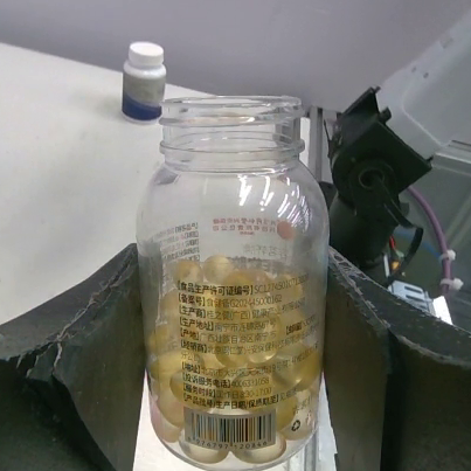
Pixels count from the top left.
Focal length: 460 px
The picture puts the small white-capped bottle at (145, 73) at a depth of 52 cm.
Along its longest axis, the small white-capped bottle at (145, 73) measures 9 cm.
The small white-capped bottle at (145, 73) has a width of 5 cm.
